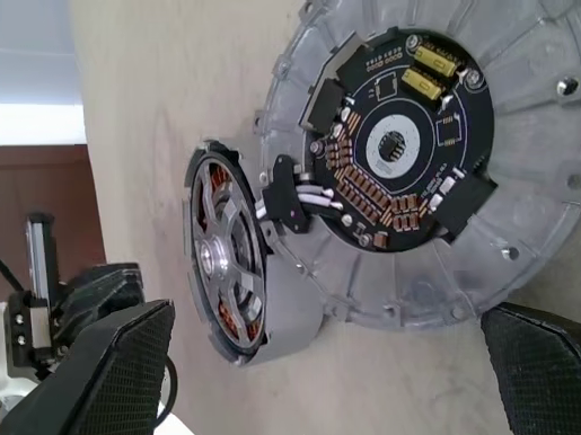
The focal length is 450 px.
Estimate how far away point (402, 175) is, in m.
0.108
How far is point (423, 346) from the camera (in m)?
0.127
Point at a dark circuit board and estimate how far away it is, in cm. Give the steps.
Pixel: (402, 121)
Opposite edges: (385, 34), (421, 243)
Apparent span = √((421 - 385)² + (243 - 34)²) = 212 px
Real span ≈ 5.0 cm
Depth = focal length × real span / apparent span = 450 × 5.0 / 212 = 10.6 cm
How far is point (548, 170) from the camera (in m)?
0.079
